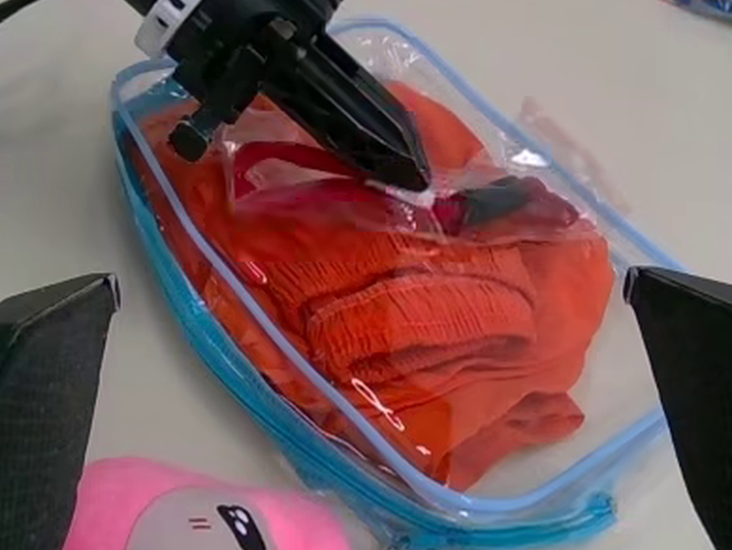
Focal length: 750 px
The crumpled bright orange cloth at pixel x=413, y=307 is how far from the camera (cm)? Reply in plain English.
In this image, the depth of the crumpled bright orange cloth at pixel x=413, y=307 is roughly 26.3 centimeters.
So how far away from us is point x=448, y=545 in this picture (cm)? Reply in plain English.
Measured from the camera, point x=448, y=545 is 23.0 centimeters away.
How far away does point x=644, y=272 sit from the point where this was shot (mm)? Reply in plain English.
The estimated depth of point x=644, y=272 from the camera is 98 millimeters.
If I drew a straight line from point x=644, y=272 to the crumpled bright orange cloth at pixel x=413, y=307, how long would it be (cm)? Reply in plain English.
The 3D distance between point x=644, y=272 and the crumpled bright orange cloth at pixel x=413, y=307 comes to 16.6 centimeters.
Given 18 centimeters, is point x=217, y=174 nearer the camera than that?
no
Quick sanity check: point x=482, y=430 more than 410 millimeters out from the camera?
no
